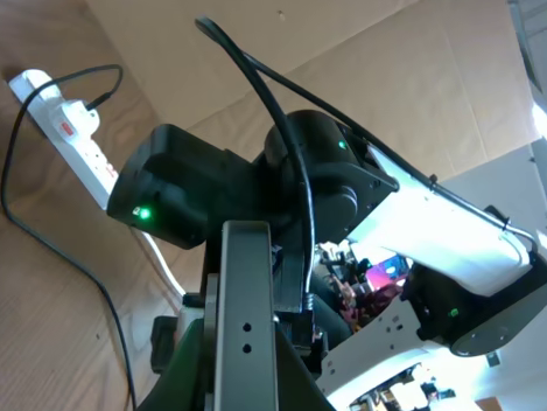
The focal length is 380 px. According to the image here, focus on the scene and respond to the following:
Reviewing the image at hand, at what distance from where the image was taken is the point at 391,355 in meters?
0.412

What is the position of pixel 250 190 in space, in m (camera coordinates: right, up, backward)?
(-0.015, 0.009, -0.244)

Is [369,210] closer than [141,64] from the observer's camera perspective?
Yes

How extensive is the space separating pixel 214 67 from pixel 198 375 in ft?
2.869

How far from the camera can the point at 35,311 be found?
0.354 metres

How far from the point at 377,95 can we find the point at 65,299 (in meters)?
0.744

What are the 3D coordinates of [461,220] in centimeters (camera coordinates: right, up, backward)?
(14.0, -1.1, -29.3)

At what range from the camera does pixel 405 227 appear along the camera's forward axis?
10.89 inches

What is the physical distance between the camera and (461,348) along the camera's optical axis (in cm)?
37.2

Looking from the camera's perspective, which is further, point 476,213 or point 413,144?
point 413,144

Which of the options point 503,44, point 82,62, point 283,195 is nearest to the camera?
point 283,195

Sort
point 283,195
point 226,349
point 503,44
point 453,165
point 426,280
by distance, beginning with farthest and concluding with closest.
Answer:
point 453,165 → point 503,44 → point 426,280 → point 283,195 → point 226,349

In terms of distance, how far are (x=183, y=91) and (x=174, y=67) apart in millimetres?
58

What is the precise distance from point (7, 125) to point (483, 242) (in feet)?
1.670

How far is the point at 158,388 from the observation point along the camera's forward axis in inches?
2.35

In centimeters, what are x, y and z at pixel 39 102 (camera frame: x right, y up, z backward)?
(-30.1, 13.3, -46.4)

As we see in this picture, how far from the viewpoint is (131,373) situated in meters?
0.437

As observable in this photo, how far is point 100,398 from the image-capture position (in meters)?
0.384

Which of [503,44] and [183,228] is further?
[503,44]

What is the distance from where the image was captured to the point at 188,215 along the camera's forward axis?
0.777 feet

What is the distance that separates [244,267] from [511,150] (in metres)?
1.012

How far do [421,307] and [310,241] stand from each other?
0.808 feet

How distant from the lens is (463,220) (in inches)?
11.59
